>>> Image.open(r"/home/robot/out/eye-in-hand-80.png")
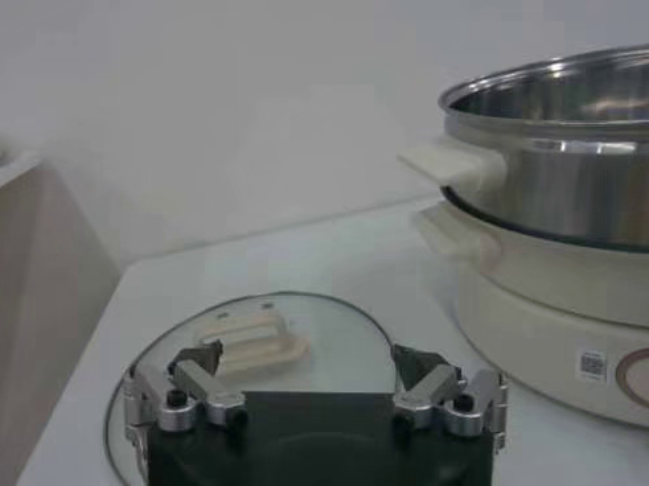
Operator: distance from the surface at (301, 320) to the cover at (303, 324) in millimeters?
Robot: 7 millimetres
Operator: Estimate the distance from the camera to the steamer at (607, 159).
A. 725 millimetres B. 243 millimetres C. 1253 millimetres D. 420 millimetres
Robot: B.
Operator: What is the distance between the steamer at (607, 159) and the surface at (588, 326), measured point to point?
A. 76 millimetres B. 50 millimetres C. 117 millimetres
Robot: C.
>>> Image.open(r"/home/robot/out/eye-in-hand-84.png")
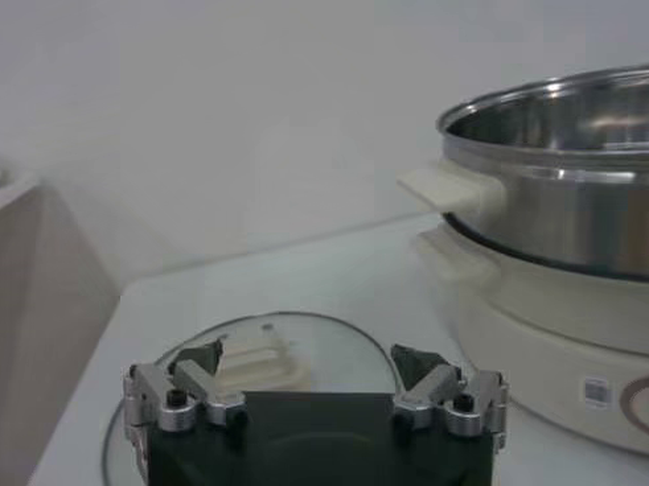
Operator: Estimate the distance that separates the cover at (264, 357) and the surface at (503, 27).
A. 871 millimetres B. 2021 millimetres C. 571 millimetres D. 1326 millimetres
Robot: C.
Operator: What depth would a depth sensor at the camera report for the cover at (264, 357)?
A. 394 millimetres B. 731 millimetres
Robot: A.
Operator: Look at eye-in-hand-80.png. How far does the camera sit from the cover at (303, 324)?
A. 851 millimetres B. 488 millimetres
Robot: B.
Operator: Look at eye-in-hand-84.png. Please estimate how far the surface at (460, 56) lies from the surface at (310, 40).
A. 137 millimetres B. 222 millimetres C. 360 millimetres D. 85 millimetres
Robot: B.
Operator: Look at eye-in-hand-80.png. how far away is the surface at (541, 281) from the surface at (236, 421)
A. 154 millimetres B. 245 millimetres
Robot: B.
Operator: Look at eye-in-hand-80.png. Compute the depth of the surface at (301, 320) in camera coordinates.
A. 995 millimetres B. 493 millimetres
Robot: B.
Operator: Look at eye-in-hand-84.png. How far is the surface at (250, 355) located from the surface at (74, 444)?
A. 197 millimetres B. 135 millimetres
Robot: A.
